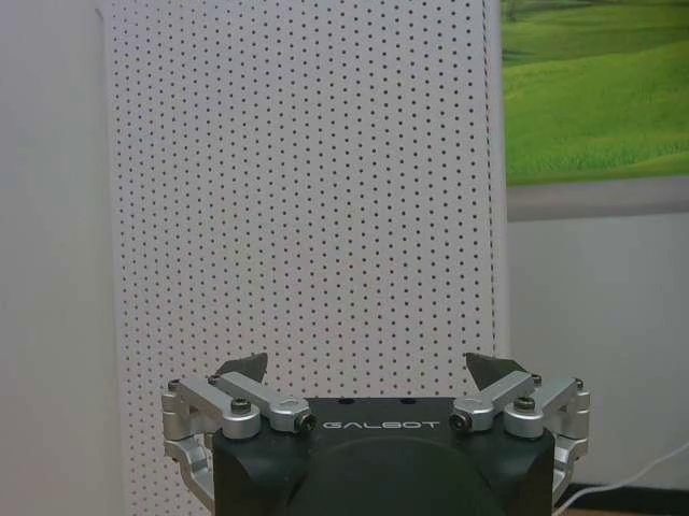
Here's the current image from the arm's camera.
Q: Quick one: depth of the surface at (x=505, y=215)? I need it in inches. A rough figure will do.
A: 20 inches
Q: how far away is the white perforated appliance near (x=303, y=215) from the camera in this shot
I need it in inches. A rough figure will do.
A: 21 inches
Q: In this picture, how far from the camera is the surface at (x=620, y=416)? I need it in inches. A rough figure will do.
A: 39 inches
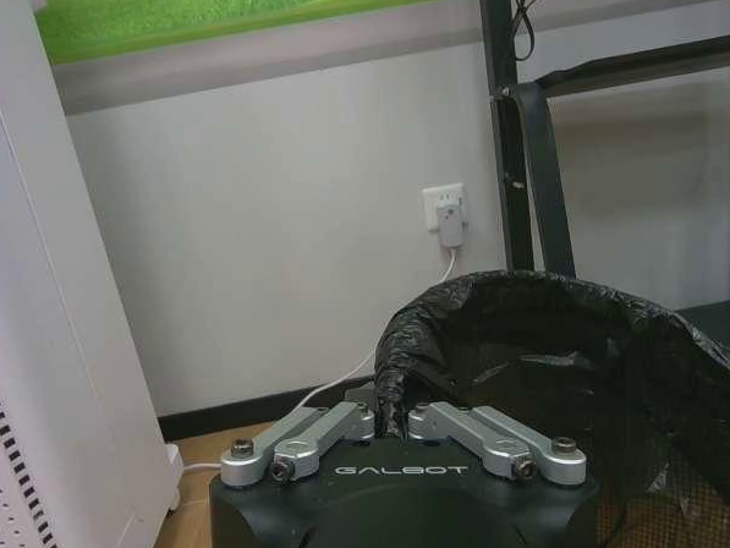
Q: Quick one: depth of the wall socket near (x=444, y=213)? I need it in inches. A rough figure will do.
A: 38 inches
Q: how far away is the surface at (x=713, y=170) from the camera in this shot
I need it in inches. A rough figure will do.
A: 40 inches
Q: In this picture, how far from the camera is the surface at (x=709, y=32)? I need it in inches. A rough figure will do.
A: 38 inches
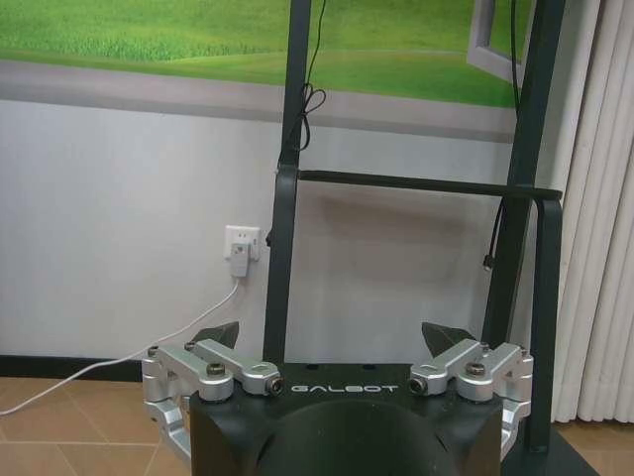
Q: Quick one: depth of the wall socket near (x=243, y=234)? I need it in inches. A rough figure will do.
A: 38 inches
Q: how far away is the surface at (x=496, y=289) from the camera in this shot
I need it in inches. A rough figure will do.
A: 36 inches
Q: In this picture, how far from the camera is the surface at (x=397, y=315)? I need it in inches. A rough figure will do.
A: 41 inches
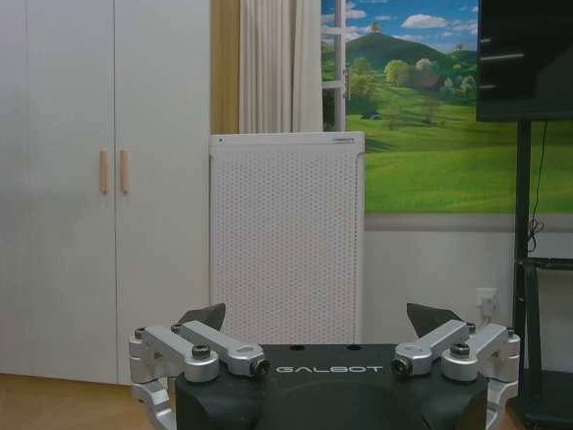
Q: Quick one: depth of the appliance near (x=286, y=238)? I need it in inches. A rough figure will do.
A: 54 inches
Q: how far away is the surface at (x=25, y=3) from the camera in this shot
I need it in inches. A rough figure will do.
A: 62 inches
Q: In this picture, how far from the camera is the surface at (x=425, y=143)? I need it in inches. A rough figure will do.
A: 70 inches
